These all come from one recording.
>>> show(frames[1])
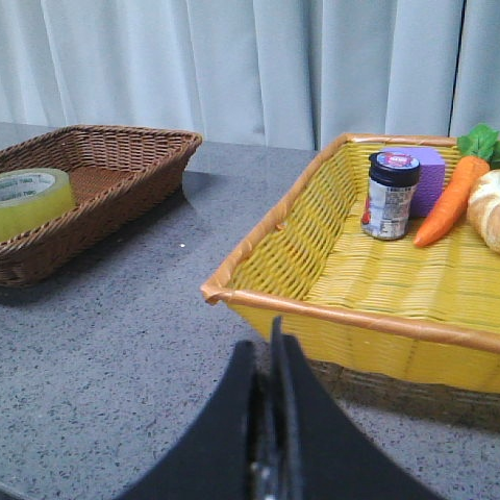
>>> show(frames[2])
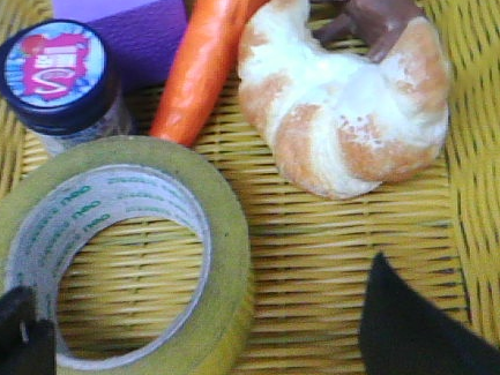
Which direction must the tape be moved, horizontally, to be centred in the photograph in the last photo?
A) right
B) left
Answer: A) right
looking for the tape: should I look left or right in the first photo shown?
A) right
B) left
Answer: B) left
